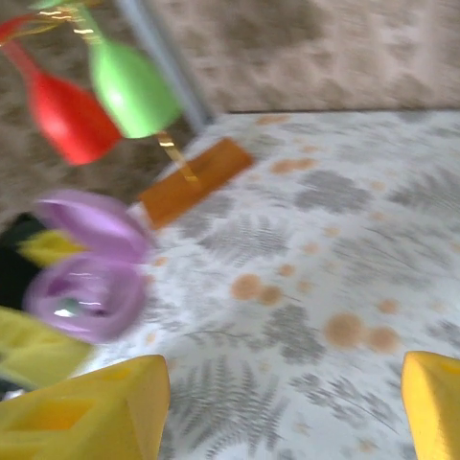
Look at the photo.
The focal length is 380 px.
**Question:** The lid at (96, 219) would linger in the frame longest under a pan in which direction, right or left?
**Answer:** left

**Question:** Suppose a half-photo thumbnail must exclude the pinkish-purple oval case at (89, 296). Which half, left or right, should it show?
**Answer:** right

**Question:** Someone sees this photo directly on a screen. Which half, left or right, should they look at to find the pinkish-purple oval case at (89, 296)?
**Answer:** left

